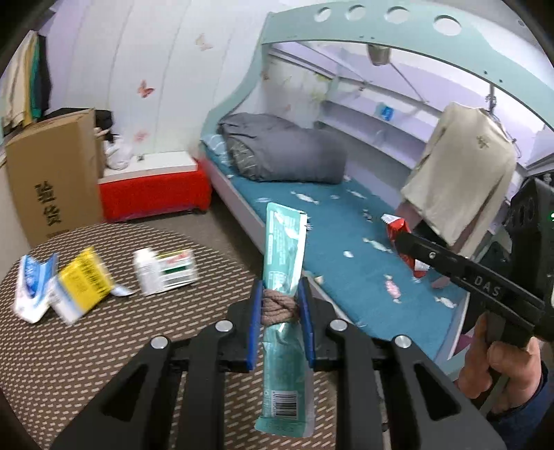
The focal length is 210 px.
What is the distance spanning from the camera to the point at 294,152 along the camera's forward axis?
4.174 feet

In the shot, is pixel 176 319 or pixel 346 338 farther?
pixel 176 319

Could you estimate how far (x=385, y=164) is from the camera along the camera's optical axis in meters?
1.566

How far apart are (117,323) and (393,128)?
1901 millimetres

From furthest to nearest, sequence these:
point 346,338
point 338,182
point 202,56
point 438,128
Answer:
point 338,182 > point 202,56 > point 438,128 > point 346,338

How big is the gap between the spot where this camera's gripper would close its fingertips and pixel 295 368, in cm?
5.2

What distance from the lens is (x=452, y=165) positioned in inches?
24.25

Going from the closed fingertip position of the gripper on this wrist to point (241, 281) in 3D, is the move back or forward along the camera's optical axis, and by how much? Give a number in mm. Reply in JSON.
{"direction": "forward", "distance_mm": 172}

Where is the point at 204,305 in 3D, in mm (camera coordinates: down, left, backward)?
(97, 97, -255)

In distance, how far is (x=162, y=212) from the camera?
1.306 m

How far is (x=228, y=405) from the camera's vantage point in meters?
0.163

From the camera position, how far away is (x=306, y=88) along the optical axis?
165.7cm

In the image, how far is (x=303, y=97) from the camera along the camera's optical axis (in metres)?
1.715

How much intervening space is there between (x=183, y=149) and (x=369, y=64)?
1.804m

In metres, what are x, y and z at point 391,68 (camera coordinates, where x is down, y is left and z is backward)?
(-1.398, -0.967, -1.226)

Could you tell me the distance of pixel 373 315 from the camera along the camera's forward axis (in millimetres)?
652

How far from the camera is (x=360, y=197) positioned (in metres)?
1.536

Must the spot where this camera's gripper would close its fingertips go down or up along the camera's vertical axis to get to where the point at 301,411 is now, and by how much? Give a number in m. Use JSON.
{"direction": "down", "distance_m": 0.055}

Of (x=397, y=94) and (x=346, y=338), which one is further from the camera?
(x=397, y=94)

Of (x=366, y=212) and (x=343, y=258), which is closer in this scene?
(x=343, y=258)

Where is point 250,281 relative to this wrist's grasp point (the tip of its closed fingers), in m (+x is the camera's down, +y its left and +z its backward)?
(0.039, 0.042, -0.177)

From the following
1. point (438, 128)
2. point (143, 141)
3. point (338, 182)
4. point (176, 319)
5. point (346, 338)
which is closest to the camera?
point (346, 338)

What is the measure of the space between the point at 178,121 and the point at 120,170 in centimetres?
56.2

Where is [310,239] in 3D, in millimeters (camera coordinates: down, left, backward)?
(35, -141, -929)

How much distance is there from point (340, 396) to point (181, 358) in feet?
0.188

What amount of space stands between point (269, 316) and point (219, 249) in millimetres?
1262

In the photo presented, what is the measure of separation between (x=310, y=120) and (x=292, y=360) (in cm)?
221.8
